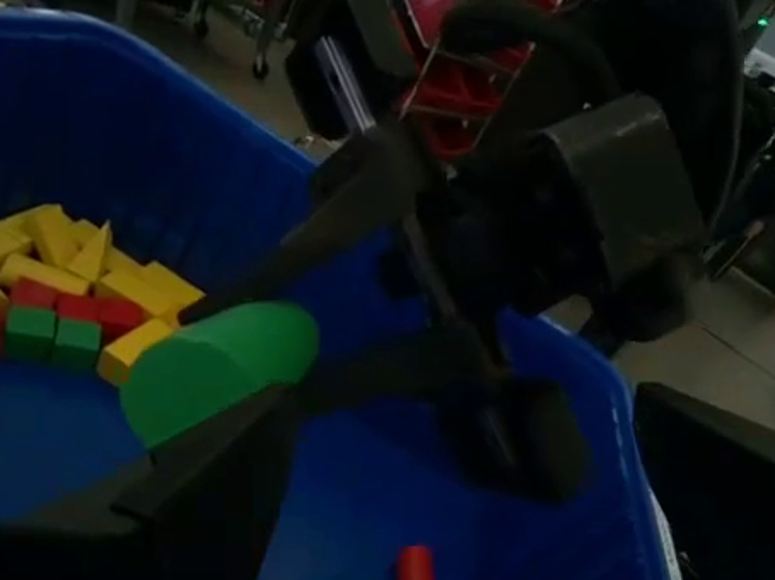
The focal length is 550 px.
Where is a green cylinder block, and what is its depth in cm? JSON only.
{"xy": [248, 348], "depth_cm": 14.0}
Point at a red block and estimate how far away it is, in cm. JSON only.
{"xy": [31, 295], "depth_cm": 43.5}
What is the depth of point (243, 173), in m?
0.473
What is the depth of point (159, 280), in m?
0.510
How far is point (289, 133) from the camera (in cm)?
308.0
